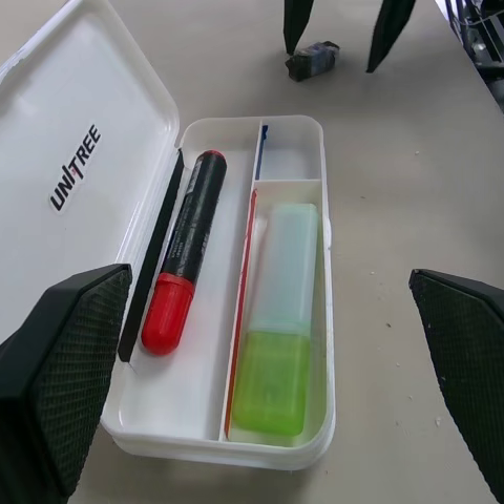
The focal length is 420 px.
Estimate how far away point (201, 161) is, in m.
0.241
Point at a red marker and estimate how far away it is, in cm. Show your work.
Location: (175, 282)
Opposite edges: (168, 247), (202, 257)
Size in the image = √((202 - 168)² + (257 - 247)²) = 35 px
Actual size ≈ 1.7 cm
Distance from the camera = focal length · actual size / size in the image = 420 · 1.7 / 35 = 20.4 cm
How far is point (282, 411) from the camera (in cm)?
15.0
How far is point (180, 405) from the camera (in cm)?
16.7
